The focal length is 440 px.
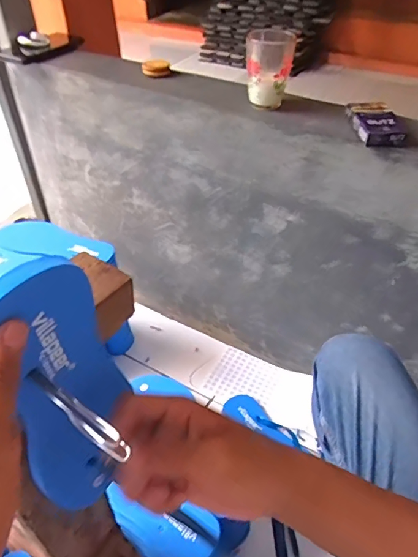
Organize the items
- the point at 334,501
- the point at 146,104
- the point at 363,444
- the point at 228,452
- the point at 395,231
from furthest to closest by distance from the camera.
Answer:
the point at 146,104, the point at 395,231, the point at 363,444, the point at 334,501, the point at 228,452

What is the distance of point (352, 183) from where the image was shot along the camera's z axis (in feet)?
1.963

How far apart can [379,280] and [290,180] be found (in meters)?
0.203

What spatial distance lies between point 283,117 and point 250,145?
0.205ft

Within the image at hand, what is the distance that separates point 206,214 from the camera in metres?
0.785

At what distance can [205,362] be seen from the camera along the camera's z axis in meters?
0.941

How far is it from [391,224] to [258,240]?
0.738 feet

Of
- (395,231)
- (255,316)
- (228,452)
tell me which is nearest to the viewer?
(228,452)

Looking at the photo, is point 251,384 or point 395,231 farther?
point 251,384

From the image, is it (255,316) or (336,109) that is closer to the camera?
(336,109)

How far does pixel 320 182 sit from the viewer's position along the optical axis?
24.56 inches

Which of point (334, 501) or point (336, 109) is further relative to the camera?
point (336, 109)

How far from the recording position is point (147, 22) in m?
2.369

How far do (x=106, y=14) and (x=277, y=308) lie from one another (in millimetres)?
825

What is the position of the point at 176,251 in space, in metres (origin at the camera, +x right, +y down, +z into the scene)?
(-0.066, -0.054, 0.886)

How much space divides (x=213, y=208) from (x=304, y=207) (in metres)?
0.171

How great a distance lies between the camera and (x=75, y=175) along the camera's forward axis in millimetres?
920

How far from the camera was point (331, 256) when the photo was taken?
2.267 ft

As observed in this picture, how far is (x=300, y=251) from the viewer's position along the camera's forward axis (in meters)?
0.714

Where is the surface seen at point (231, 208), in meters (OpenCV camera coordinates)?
(0.038, -0.119, 0.747)

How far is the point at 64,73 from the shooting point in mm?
773

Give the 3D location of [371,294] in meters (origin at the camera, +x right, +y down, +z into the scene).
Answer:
(0.254, 0.025, 0.690)

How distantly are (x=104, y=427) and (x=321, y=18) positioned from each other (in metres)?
2.160
